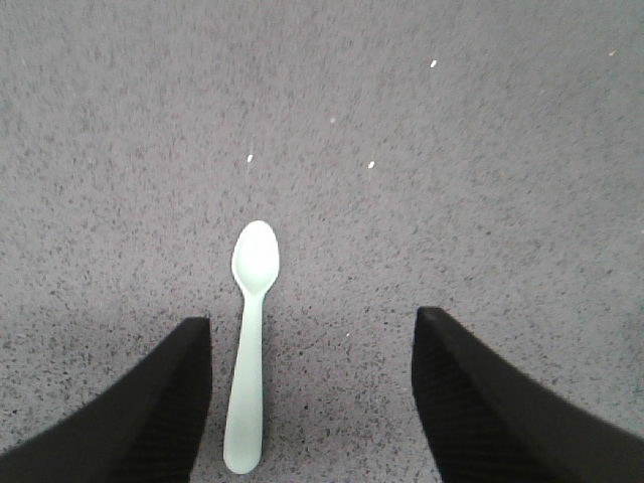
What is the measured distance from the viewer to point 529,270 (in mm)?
415

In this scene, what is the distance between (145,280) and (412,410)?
0.662ft

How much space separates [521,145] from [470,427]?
445mm

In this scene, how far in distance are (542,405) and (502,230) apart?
373 mm

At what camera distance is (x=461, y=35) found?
543mm

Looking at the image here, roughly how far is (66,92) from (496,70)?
41.1 cm

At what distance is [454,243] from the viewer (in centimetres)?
41.3

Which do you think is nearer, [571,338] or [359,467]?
[359,467]

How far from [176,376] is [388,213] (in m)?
0.338

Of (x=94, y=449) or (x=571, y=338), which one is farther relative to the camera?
(x=571, y=338)

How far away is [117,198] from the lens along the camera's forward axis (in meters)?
0.370

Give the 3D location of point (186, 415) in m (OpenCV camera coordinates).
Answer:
(-0.023, 0.037, 0.097)

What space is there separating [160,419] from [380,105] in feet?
1.389

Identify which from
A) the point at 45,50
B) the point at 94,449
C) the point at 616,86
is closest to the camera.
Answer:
the point at 94,449

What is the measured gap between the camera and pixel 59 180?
368 millimetres

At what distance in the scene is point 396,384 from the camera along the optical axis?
1.140ft

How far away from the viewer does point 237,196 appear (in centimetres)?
39.1

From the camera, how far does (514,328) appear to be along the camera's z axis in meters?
0.387

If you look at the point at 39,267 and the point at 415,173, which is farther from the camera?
the point at 415,173

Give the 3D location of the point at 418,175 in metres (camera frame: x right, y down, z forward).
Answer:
(0.096, -0.039, 0.439)

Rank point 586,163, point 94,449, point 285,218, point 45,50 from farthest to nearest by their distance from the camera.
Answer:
1. point 586,163
2. point 45,50
3. point 285,218
4. point 94,449

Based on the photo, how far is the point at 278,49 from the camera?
0.476 m

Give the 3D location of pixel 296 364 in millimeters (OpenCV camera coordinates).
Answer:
(-8, 98, 340)
